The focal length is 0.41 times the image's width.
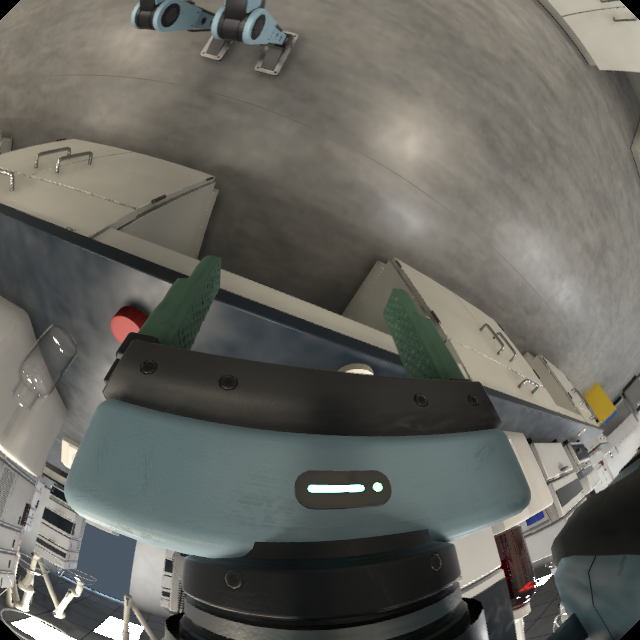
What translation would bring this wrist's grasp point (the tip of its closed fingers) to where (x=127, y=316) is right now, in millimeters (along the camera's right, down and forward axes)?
(-217, 16, 100)

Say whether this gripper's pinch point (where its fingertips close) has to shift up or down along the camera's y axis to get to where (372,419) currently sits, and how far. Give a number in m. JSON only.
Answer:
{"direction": "down", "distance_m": 0.043}

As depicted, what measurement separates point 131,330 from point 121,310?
2.8cm

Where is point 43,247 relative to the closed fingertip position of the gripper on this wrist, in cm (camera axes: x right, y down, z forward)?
(-35.5, -7.5, 4.8)

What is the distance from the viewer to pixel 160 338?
3.07 inches

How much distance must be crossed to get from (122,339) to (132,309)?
0.044 metres

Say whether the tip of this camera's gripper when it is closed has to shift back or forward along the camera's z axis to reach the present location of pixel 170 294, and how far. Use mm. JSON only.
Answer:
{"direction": "back", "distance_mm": 53}

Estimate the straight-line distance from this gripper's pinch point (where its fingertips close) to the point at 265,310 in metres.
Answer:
0.156

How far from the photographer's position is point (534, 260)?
3.669 ft

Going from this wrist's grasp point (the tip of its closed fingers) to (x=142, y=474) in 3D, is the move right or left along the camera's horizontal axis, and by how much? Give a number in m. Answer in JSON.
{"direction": "left", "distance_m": 0.024}

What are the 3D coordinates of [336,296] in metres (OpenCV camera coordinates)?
(0.076, -0.108, 1.211)

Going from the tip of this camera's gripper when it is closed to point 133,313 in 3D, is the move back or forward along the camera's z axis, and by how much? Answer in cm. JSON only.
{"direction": "forward", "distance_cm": 10.8}

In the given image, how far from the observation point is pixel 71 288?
24.0 cm

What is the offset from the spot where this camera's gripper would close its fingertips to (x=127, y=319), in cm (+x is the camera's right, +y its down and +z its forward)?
(-21.6, 1.9, 9.9)

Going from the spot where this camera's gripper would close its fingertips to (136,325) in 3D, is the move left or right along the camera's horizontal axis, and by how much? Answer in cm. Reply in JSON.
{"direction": "left", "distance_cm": 20.6}

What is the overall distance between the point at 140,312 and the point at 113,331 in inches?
1.88

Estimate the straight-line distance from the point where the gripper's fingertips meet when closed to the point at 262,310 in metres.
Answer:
0.155

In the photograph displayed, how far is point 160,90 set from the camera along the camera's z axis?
603mm

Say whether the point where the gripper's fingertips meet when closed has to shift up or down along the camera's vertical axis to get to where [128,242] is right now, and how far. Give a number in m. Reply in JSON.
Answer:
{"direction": "up", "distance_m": 0.092}

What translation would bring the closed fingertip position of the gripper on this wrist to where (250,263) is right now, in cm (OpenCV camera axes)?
(-29.0, -22.2, 93.8)
